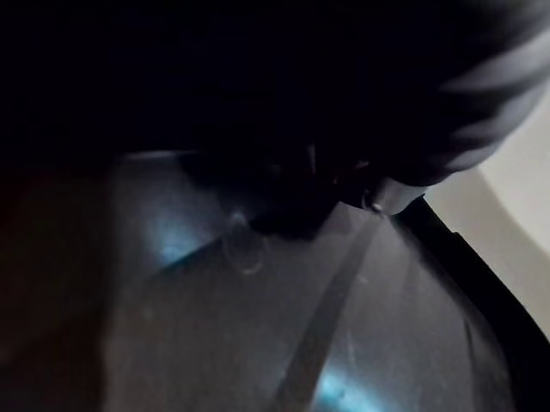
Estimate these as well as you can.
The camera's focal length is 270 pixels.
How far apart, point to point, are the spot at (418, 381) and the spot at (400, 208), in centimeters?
5.3
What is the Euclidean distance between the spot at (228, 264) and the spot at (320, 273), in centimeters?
2.9
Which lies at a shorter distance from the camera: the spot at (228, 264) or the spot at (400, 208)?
spot at (228, 264)
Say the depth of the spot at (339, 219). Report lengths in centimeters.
9.5
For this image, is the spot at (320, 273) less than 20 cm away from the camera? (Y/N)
Y
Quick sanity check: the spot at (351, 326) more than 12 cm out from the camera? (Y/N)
N
